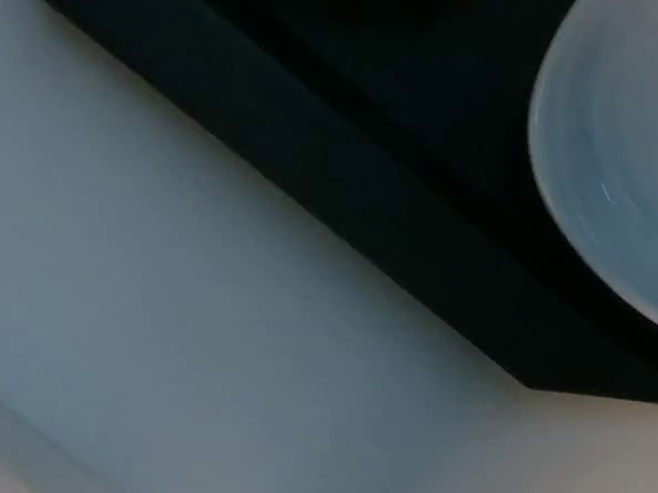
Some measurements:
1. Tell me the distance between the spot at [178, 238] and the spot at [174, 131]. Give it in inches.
They're about 1.2 in apart.
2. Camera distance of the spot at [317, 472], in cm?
29.5 cm, roughly.
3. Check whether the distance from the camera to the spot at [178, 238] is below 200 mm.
no
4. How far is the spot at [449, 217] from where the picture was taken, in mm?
I'd say 270 mm.
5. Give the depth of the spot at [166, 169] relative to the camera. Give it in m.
0.285 m.
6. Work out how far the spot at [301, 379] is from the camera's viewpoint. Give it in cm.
29.3 cm.
